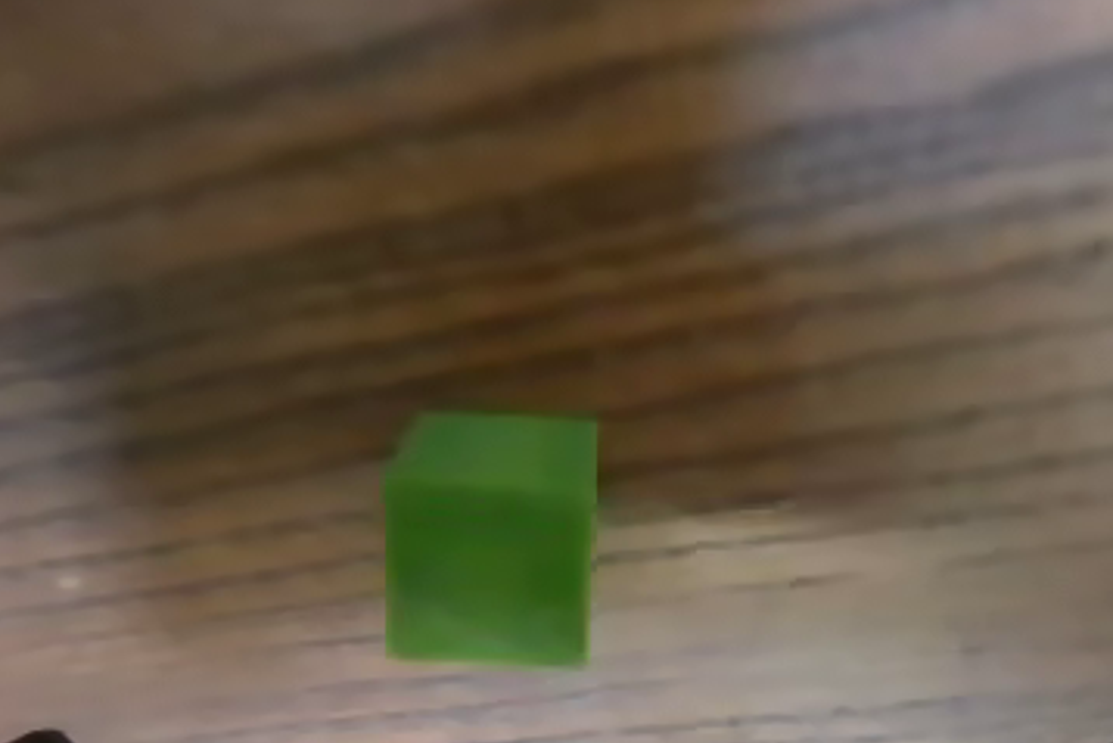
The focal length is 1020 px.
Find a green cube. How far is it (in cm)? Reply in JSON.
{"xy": [495, 539], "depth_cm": 12.5}
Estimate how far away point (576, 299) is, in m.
0.140
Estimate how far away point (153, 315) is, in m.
0.142
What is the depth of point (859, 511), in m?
0.151
